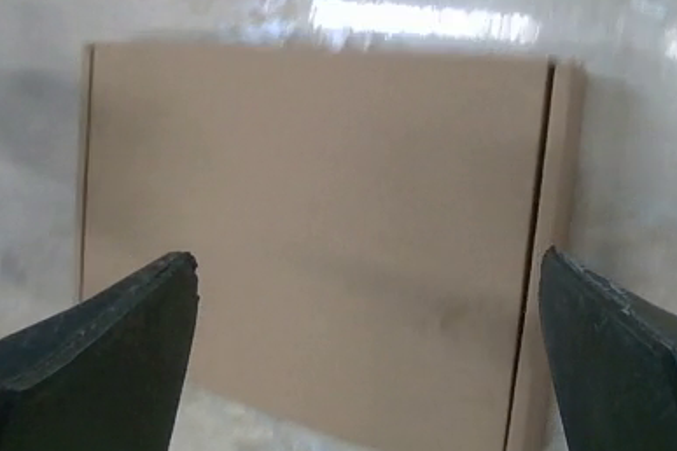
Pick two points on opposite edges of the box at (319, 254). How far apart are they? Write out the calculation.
Actual span ≈ 13.1 cm
Opposite edges: (306, 425), (335, 52)
Span in pixels = √((335 − 306)² + (425 − 52)²) = 374 px
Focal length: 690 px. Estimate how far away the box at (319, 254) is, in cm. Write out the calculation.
Depth = focal length × actual span / span in pixels = 690 × 13.1 / 374 = 24.2 cm
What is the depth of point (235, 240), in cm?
25.6
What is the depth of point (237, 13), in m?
0.289
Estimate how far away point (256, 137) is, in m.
0.248
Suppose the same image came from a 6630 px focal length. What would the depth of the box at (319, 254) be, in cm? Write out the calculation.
Depth = focal length × actual span / span in pixels = 6630 × 13.1 / 374 = 232.2 cm
